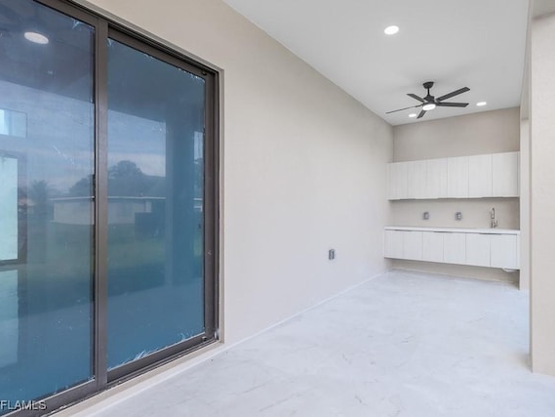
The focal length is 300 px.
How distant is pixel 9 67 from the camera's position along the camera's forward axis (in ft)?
5.42

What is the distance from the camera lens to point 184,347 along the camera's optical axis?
2.52 meters

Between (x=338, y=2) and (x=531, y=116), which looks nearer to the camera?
(x=531, y=116)

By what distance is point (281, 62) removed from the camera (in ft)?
11.0

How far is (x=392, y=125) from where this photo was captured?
6.27 meters

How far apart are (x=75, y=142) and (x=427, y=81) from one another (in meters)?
4.22

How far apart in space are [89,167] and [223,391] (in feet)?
5.55

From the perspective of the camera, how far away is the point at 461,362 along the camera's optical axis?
2.36 m

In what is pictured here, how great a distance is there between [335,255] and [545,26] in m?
3.15

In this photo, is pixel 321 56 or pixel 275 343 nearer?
pixel 275 343

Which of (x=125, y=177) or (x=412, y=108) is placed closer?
(x=125, y=177)

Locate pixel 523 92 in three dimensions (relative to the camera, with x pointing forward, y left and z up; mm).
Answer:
(4098, -3425, 1616)

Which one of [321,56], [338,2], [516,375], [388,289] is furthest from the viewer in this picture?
[388,289]

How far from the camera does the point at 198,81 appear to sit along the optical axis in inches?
104

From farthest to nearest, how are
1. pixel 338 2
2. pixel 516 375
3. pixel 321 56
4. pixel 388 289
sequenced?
pixel 388 289 > pixel 321 56 > pixel 338 2 > pixel 516 375

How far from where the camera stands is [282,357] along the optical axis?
8.22 feet

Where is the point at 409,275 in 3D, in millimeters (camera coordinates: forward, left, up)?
(5595, -2466, -1258)

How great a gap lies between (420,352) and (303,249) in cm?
161

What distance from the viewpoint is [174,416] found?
71.5 inches

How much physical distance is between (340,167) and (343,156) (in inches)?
7.8

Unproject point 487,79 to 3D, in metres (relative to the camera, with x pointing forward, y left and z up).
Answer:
(4.03, -2.86, 1.75)

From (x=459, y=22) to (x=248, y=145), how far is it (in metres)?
2.35

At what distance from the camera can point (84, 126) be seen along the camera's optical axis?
1.93 metres
